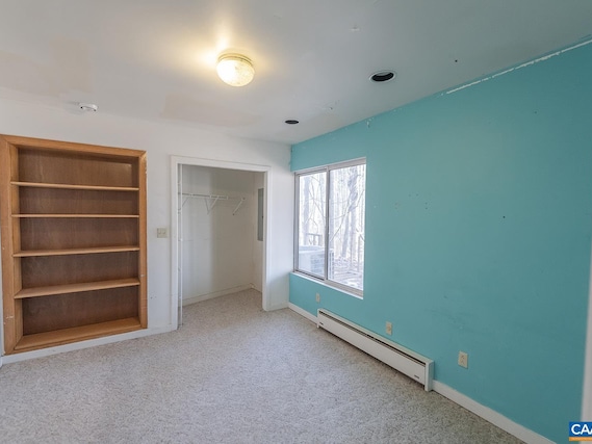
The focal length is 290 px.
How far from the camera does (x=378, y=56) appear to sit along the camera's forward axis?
1.77m

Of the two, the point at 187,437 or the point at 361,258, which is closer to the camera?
the point at 187,437

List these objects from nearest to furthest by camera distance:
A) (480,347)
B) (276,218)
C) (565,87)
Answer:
(565,87) → (480,347) → (276,218)

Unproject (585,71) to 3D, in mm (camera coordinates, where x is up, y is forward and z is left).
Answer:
(811, 1633, -1549)

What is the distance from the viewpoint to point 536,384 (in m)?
1.84

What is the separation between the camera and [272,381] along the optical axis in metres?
2.39

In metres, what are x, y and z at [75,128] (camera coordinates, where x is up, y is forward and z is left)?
(0.90, 2.67, 2.12)

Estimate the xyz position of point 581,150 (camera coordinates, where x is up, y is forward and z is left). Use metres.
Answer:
(0.39, 1.66, -1.55)

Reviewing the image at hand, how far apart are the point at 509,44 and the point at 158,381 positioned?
3322 millimetres

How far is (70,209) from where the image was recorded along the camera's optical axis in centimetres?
289

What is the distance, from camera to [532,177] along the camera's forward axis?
6.04 feet

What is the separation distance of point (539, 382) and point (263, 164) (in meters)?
3.25

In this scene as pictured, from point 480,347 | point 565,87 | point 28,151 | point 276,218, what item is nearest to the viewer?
point 565,87

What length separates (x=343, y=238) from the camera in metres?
3.37

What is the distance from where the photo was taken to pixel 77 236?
294 cm

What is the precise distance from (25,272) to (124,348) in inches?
48.6

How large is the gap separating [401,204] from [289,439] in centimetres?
197

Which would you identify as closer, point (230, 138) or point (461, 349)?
point (461, 349)

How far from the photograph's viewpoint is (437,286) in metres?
2.34

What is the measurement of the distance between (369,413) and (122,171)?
3.30 m

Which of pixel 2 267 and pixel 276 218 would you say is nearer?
pixel 2 267

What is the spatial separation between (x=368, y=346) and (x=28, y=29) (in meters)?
3.35

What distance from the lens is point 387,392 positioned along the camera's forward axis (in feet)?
7.49
